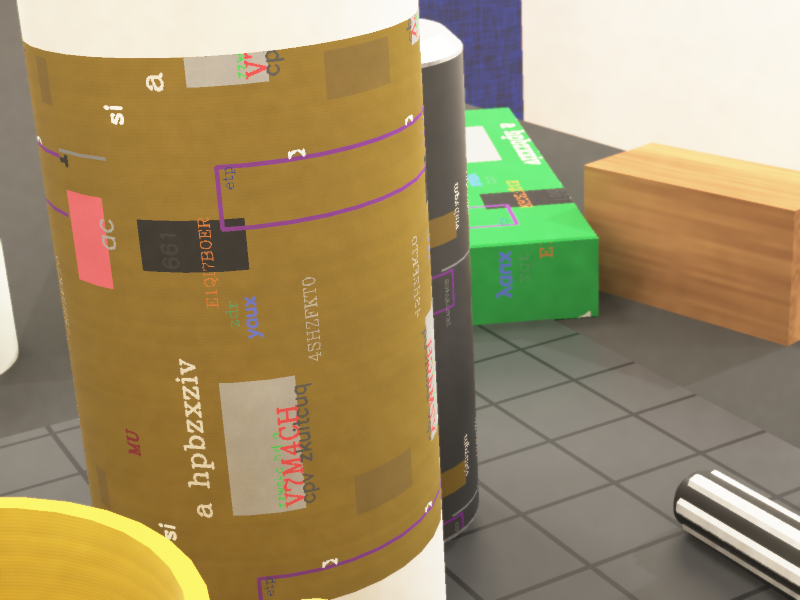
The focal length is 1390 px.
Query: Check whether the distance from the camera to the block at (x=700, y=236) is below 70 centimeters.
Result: Yes
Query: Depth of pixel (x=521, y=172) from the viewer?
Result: Roughly 58.5 centimeters
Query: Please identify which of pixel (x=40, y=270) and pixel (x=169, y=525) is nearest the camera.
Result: Pixel (x=169, y=525)
